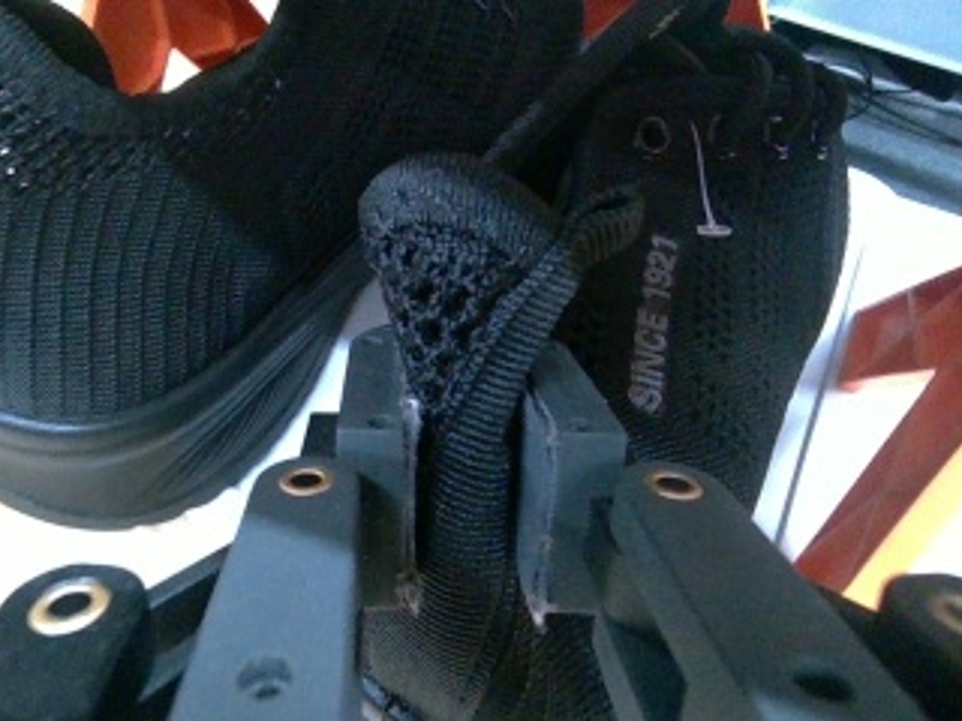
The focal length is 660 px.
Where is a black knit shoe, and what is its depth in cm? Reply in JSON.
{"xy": [127, 274], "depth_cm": 12.5}
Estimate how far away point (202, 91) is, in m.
0.12
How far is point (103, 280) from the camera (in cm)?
12.3
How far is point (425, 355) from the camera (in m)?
0.08
